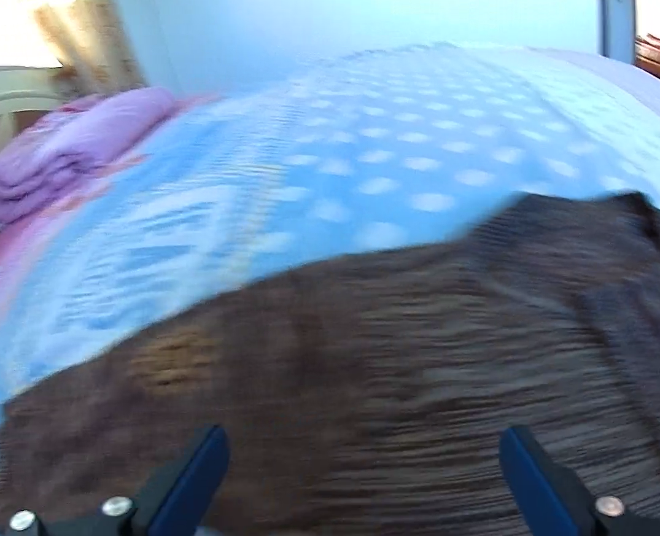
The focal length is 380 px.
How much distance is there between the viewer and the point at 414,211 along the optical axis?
285 millimetres

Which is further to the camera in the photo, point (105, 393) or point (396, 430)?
point (105, 393)

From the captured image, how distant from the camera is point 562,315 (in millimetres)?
168

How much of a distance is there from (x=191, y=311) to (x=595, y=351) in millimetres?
244

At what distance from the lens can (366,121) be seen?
46.8 cm

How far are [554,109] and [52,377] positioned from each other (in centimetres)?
62.3

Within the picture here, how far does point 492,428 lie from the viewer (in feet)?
0.447

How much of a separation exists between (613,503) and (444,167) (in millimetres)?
319

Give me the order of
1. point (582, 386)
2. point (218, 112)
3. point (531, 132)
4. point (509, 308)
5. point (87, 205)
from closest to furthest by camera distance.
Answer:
1. point (582, 386)
2. point (509, 308)
3. point (531, 132)
4. point (87, 205)
5. point (218, 112)

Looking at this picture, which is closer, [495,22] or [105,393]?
[105,393]

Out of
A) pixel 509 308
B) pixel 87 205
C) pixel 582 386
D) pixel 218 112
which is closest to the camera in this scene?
pixel 582 386

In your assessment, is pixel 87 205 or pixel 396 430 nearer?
pixel 396 430

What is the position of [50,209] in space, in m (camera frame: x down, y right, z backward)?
(-0.146, -0.575, -0.609)

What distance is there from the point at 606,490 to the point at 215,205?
379mm

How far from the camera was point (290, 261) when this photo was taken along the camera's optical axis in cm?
26.5

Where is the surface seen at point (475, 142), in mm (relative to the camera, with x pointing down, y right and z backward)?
(-139, 151, -365)

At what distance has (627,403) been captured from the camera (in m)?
0.121

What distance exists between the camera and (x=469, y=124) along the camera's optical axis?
40.3 centimetres

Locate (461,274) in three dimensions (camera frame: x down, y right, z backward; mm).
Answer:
(2, 78, -213)

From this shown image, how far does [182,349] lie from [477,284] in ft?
0.594

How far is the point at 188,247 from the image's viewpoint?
317 mm

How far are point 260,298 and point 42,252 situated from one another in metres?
0.443

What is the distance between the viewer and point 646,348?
13.4cm
